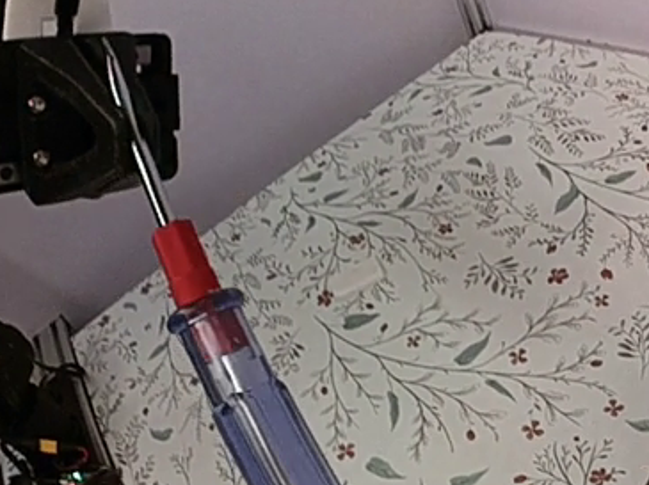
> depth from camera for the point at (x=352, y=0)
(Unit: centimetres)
The camera is 76.9 centimetres from the point at (x=352, y=0).
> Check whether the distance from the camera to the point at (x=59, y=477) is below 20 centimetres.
no
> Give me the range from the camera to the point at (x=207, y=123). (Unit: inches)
Roughly 28.9 inches.
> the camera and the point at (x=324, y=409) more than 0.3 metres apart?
yes
